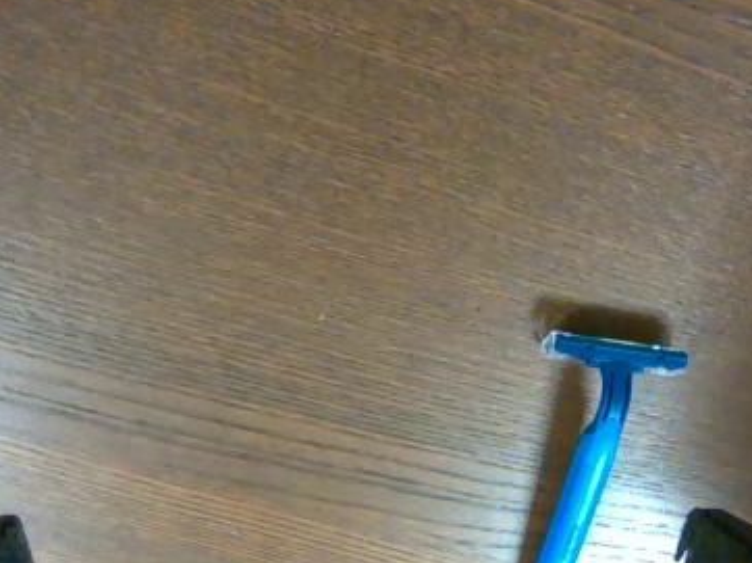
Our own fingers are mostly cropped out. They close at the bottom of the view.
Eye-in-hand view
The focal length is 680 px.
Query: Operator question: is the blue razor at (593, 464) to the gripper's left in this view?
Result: No
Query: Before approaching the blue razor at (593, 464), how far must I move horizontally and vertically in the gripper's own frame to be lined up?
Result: Aligning the claw with the blue razor at (593, 464) in the end effector's frame takes 7.2 cm to the right and 6.4 cm down.
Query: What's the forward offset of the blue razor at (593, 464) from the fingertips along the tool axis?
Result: The remaining forward travel before the fingers are even with the blue razor at (593, 464) is 9.8 cm.
